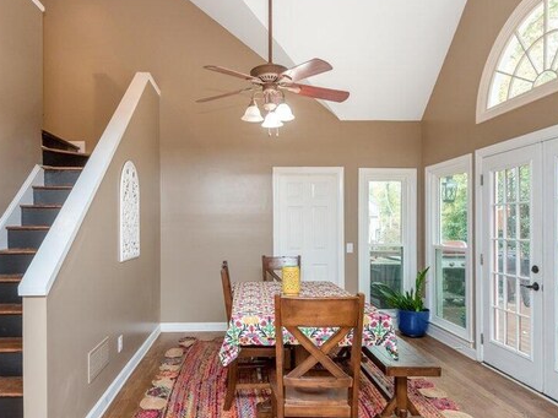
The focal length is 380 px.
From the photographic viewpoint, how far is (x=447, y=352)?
4.07m

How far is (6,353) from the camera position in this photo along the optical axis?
2300 millimetres

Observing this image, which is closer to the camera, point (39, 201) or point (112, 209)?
point (112, 209)

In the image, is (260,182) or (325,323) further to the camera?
(260,182)

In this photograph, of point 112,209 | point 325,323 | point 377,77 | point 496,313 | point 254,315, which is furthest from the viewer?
point 377,77

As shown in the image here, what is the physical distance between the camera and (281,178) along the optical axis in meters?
4.97

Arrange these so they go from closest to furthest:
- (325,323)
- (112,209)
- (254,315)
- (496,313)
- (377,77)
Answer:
(325,323) → (254,315) → (112,209) → (496,313) → (377,77)

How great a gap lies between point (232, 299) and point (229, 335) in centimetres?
63

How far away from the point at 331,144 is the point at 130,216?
2.79m

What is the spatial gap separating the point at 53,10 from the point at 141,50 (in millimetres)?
1198

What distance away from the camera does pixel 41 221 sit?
349 centimetres

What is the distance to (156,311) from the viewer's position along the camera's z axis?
4.50 metres

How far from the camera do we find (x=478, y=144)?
153 inches

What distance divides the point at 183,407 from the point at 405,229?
142 inches

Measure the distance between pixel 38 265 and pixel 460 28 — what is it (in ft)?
14.7

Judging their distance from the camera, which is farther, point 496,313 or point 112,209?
point 496,313

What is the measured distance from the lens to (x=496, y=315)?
11.9 feet

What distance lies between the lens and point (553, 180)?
9.78 ft

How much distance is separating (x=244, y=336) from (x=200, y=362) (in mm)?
1571

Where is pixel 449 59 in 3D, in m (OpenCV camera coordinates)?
(1.90, -1.67, 4.44)

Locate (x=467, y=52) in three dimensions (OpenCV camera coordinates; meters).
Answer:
(1.94, -1.61, 4.10)

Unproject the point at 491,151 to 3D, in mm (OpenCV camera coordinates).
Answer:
(1969, -529, 3668)

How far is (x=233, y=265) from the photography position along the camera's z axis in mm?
4874
